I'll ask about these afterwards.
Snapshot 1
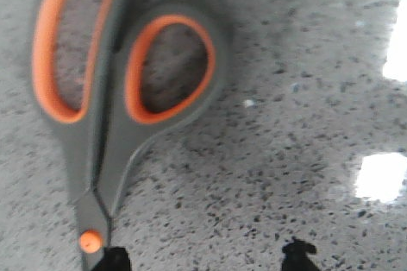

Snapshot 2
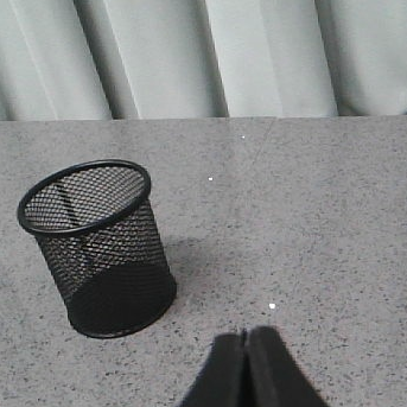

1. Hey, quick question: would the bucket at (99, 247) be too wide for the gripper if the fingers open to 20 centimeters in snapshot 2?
No
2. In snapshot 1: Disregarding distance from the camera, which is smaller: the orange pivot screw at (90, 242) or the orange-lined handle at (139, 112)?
The orange pivot screw
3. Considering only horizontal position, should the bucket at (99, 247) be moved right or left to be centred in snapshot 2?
Right
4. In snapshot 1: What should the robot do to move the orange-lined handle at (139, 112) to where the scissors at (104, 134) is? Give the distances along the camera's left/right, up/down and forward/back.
1.5 centimeters to the left / 0.8 centimeters down / 0.7 centimeters forward
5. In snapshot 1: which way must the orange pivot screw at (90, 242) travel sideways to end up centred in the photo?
Right
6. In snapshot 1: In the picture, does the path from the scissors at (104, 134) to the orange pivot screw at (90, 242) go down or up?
Down
